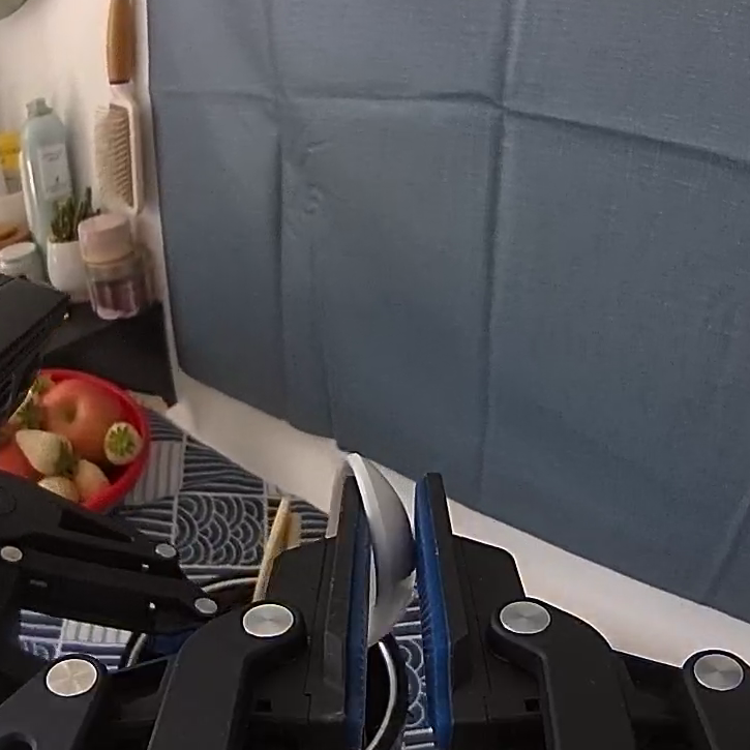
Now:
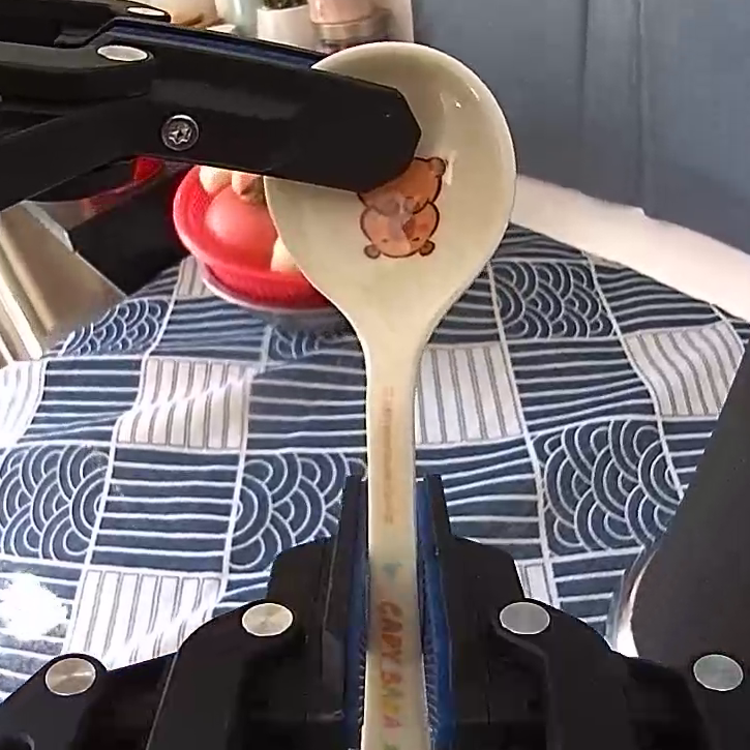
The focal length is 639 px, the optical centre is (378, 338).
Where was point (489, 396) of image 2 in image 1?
hidden
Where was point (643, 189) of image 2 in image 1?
[334, 426]
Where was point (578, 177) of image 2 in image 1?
[286, 411]
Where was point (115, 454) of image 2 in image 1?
out of view
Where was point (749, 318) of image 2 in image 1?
hidden
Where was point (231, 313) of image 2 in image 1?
out of view
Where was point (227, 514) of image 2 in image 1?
out of view
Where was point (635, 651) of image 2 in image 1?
out of view
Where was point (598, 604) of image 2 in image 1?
out of view
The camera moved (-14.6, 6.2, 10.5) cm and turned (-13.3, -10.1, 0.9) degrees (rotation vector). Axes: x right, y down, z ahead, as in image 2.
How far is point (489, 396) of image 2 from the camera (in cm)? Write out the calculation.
In image 1: hidden, so can't triangulate
Depth ~ 34.5 cm
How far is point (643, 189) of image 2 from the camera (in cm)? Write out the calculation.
In image 1: (334, 426)
Lens distortion: too large to triangulate
Depth ~ 45.9 cm
